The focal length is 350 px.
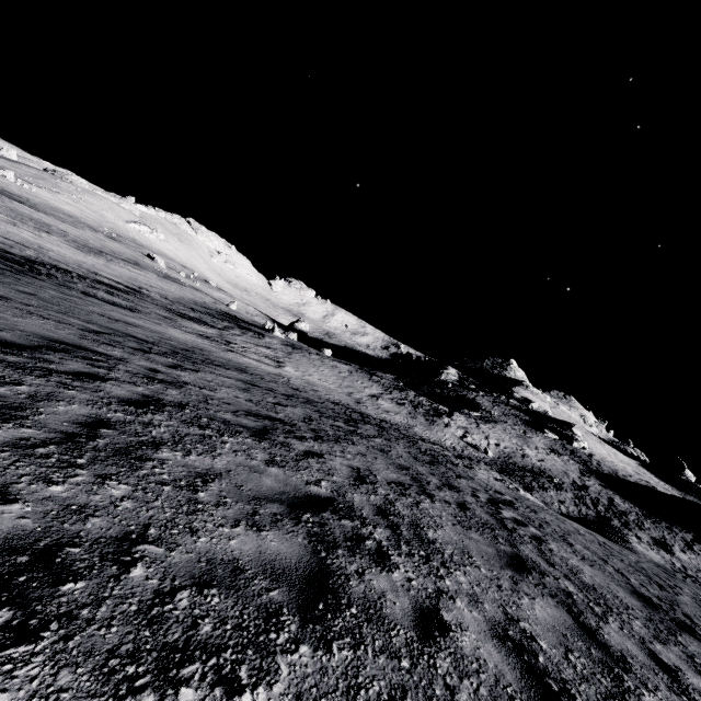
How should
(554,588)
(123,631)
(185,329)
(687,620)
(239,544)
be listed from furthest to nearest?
(185,329) → (687,620) → (554,588) → (239,544) → (123,631)

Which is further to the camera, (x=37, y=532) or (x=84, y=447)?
(x=84, y=447)

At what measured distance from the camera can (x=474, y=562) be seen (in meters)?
5.25

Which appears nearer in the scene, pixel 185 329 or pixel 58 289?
pixel 58 289

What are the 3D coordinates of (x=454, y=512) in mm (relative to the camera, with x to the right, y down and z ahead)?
(2258, 3524, 7645)

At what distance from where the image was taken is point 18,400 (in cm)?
380

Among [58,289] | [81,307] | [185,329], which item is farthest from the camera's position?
[185,329]

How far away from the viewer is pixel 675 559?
1855 centimetres

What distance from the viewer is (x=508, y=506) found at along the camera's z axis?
11.3 metres

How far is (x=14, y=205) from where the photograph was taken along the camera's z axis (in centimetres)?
3738

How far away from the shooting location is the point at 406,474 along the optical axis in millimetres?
9227

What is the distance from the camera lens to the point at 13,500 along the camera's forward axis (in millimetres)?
2418

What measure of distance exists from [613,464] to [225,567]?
175 ft

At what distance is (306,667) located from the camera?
2.15m

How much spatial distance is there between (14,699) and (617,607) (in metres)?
8.41

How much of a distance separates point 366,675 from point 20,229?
3484cm

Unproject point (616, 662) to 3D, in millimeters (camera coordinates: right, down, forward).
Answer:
(3138, 3681, 4141)

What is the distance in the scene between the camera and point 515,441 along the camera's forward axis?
3331 centimetres

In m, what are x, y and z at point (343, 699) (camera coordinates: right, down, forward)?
(-0.04, 2.04, 2.05)

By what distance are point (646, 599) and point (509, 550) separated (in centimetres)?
408

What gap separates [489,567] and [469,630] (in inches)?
86.9

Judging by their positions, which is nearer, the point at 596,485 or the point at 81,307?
the point at 81,307

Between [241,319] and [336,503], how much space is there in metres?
40.0
